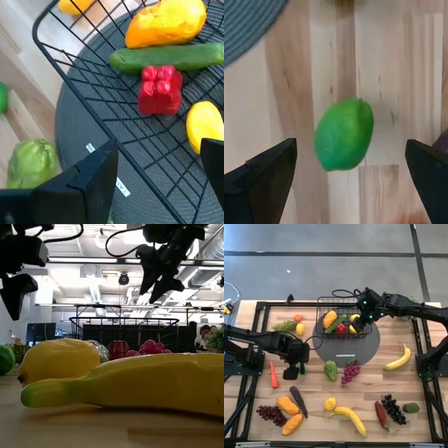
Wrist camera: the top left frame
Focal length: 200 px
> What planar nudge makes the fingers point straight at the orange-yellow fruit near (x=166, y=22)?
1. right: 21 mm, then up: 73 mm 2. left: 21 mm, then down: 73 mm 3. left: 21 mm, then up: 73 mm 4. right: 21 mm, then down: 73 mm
1. right: 21 mm, then up: 73 mm
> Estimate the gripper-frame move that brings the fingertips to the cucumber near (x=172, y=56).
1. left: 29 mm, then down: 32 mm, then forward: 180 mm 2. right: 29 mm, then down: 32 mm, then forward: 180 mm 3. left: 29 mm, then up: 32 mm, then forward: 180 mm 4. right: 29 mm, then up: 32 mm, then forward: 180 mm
4. right: 29 mm, then up: 32 mm, then forward: 180 mm
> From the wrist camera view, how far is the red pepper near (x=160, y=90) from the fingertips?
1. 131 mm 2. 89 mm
1. 131 mm
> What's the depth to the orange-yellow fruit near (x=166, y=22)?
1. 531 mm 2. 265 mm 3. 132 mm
2. 265 mm
